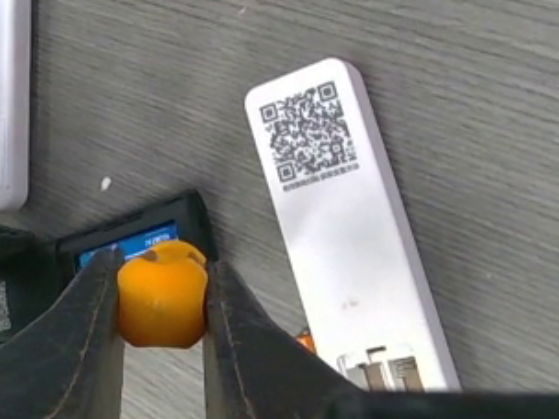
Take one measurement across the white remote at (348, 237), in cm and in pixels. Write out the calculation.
Physical span ≈ 3.7 cm
Opposite edges: (289, 256), (407, 219)
Apparent span = √((407 − 289)² + (256 − 219)²) = 124 px
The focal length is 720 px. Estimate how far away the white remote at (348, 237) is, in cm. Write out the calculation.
Depth = focal length × physical span ÷ apparent span = 720 × 3.7 ÷ 124 = 21.5 cm
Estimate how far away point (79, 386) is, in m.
0.08
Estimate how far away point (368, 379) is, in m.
0.22
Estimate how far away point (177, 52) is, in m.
0.27
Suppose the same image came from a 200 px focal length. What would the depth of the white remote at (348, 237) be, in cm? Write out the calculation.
Depth = focal length × physical span ÷ apparent span = 200 × 3.7 ÷ 124 = 6.0 cm
